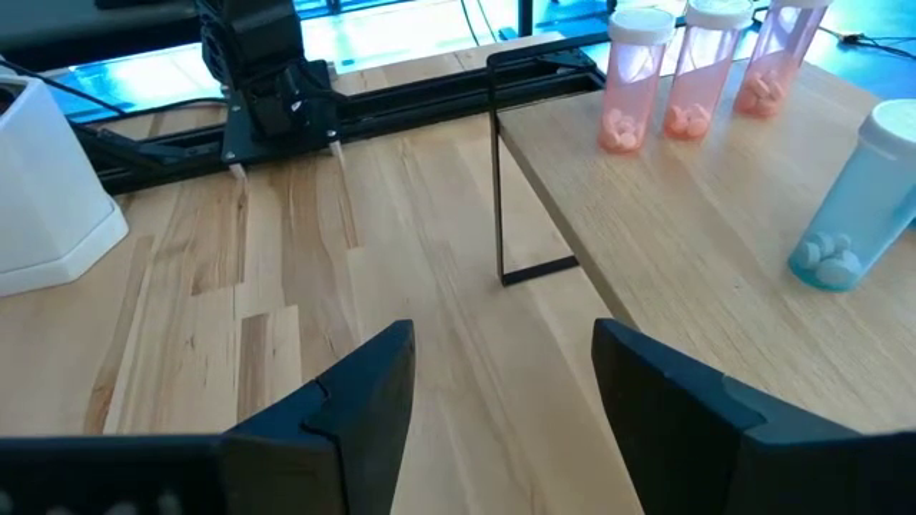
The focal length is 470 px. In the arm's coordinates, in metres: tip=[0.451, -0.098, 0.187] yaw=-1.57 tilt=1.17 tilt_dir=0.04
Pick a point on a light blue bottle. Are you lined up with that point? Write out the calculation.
Light blue bottle: at (866, 212)
Spot straight below the gripper: below the picture
Offset right in the picture ≈ 0.114 m
Offset up in the picture ≈ 0.049 m
Picture right, in the arm's axes = (cos(yaw), sin(yaw)) = (cos(-1.57), sin(-1.57)) = (0.001, -1.000)
Picture up, in the arm's axes = (-sin(yaw), cos(yaw)) = (1.000, 0.001)
Move = offset right * picture right + offset up * picture up = 0.114 * (0.001, -1.000) + 0.049 * (1.000, 0.001) = (0.049, -0.114) m
Goal = tip + move = (0.451, -0.098) + (0.049, -0.114) = (0.500, -0.212) m
Length of the move = sqrt(0.049^2 + (-0.114)^2) = 0.124 m
Lined up (within 0.02 m)? 0.124 >= 0.02, so no
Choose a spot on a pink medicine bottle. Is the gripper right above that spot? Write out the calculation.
Pink medicine bottle: at (762, 83)
Spot straight below the gripper: below the picture
Offset right in the picture ≈ 0.138 m
Offset up in the picture ≈ 0.168 m
Picture right, in the arm's axes = (cos(yaw), sin(yaw)) = (cos(-1.57), sin(-1.57)) = (0.001, -1.000)
Picture up, in the arm's axes = (-sin(yaw), cos(yaw)) = (1.000, 0.001)
Move = offset right * picture right + offset up * picture up = 0.138 * (0.001, -1.000) + 0.168 * (1.000, 0.001) = (0.168, -0.138) m
Goal = tip + move = (0.451, -0.098) + (0.168, -0.138) = (0.619, -0.236) m
Length of the move = sqrt(0.168^2 + (-0.138)^2) = 0.217 m
Lined up (within 0.02 m)? 0.217 >= 0.02, so no
